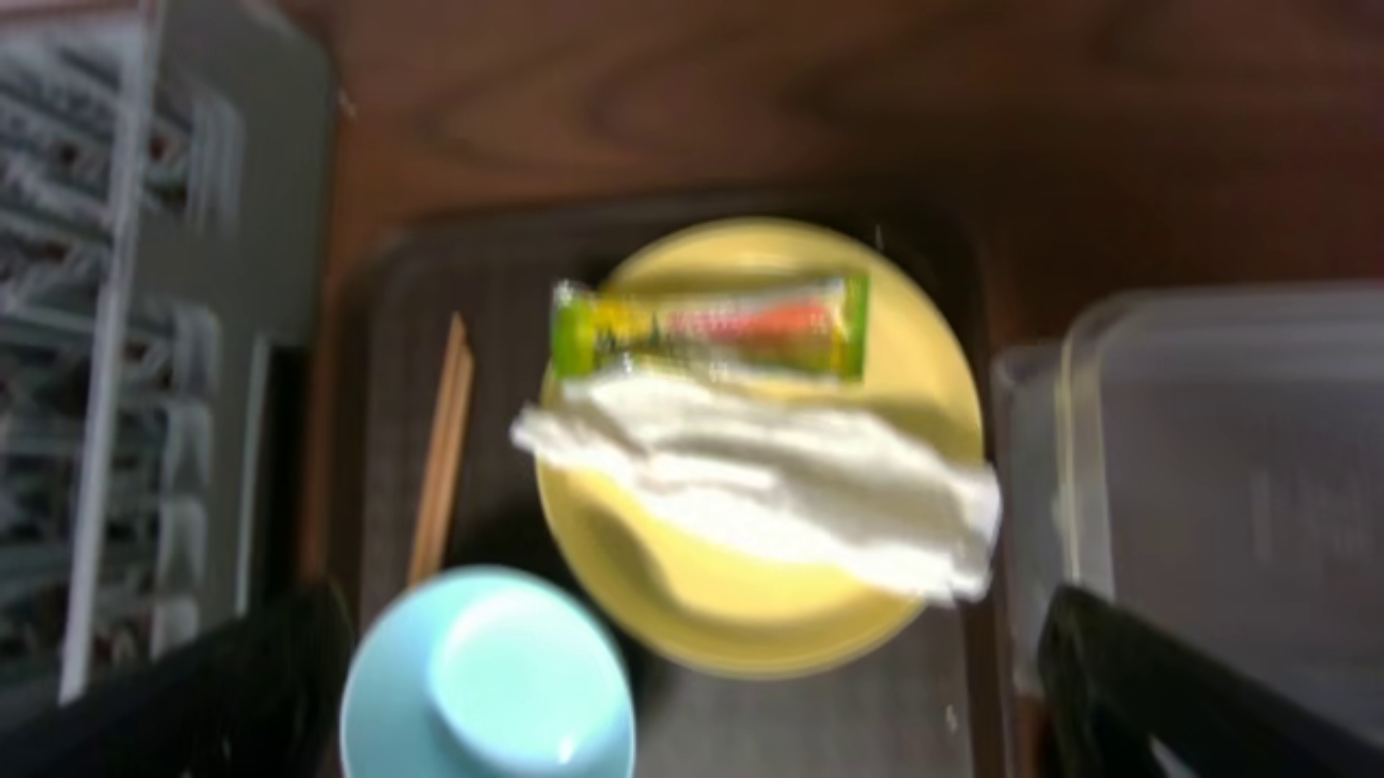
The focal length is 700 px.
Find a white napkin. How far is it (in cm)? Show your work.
Position in the image: (794, 483)
Edges: (525, 410), (996, 532)
Span in the image = sqrt((996 - 525)**2 + (532 - 410)**2) = 487 px
Real span ~ 19.0 cm
Depth = focal length * real span / span in the image = 700 * 19.0 / 487 = 27.3 cm
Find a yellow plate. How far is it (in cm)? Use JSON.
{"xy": [747, 616], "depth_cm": 30.0}
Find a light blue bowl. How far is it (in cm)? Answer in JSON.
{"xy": [487, 690], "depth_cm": 31.3}
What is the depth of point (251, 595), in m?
0.311
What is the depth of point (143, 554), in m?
0.267
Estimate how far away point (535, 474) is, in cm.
32.3
